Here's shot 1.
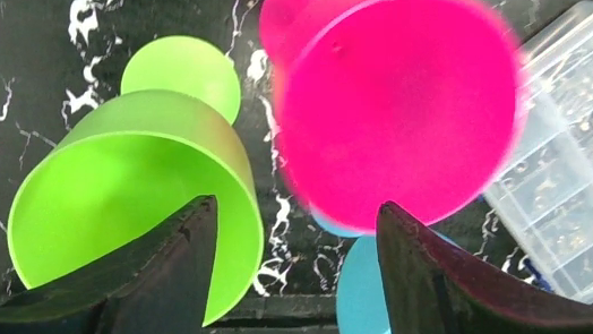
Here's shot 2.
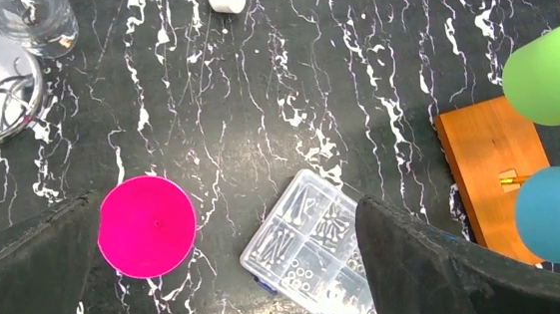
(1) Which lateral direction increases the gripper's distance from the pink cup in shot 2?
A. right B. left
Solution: A.
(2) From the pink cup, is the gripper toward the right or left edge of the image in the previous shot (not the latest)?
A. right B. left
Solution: B.
